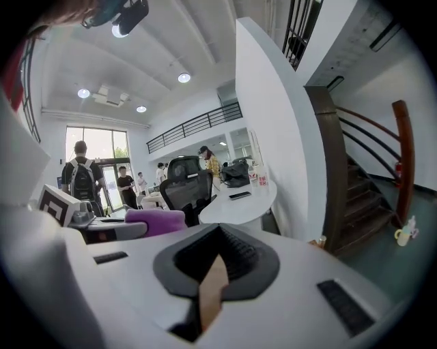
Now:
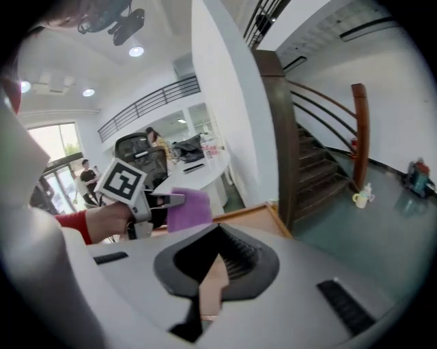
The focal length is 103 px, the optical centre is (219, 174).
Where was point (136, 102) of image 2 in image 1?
[184, 123]
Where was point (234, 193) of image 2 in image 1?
[271, 223]
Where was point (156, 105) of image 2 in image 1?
[201, 128]
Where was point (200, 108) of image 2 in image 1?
[241, 132]
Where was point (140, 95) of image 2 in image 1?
[187, 117]
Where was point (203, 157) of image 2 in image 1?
[247, 184]
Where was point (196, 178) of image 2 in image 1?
[242, 207]
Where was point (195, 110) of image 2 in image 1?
[236, 134]
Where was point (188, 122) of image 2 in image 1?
[229, 145]
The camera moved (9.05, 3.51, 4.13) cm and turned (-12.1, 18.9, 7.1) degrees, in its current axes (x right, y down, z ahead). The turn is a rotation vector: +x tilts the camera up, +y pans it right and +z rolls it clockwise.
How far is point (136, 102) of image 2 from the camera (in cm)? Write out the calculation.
In image 1: (184, 123)
Lens distortion: too large to triangulate
Estimated depth ≈ 312.6 cm
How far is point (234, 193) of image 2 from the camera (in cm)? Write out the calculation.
In image 1: (271, 223)
Lens distortion: too large to triangulate
Estimated depth ≈ 168.7 cm
